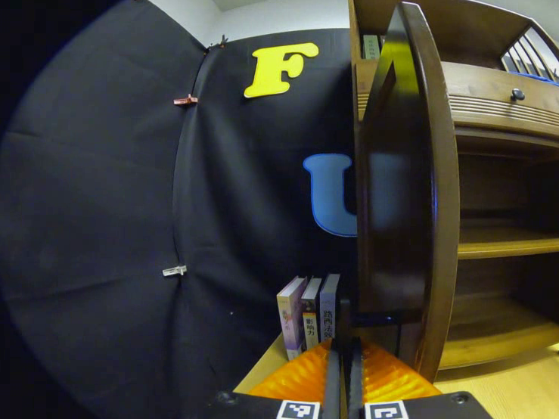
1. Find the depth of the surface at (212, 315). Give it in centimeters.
Around 76.2 centimeters.
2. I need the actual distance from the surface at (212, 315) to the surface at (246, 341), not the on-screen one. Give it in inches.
Around 6.0 inches.
